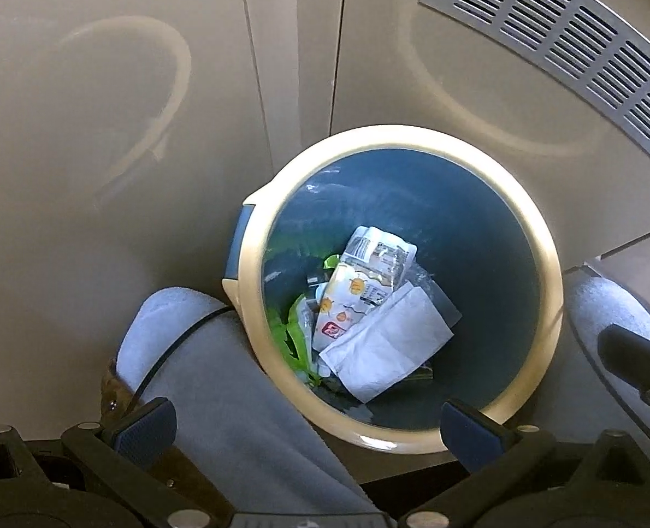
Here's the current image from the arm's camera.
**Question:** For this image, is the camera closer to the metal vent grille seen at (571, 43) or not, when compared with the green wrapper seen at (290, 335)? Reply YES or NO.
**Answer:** YES

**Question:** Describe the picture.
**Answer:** A blue bin with a cream rim, holding some wrappers and crumpled white paper, is seen from above against a beige panelled surface, with grey-clad legs and black gripper parts near the bottom.

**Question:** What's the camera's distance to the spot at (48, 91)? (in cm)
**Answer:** roughly 13.9 centimeters

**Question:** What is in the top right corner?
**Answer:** A slotted grey vent grille

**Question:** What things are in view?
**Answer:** Bin, wrappers, white paper, vent grille, gripper, person's legs

